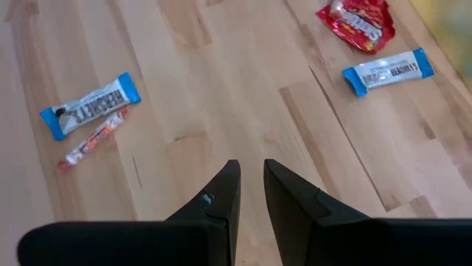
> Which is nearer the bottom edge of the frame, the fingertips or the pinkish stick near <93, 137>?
The fingertips are nearer the bottom of the frame than the pinkish stick near <93, 137>.
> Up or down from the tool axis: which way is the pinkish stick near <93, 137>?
Move the gripper down.
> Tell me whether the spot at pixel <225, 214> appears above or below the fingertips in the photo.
The spot at pixel <225, 214> appears below the fingertips in the photo.
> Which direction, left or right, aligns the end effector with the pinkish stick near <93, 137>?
Easy: left.
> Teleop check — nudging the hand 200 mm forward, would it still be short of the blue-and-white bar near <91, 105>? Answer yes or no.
no
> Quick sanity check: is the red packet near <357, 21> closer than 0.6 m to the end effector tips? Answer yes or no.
yes
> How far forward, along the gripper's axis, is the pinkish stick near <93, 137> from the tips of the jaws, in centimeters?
I'd say 12.0 cm.
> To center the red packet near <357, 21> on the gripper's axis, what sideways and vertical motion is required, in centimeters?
Shift 12.9 cm to the right and 7.7 cm up.
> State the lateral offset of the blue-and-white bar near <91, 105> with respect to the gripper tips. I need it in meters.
Roughly 0.153 m to the left.
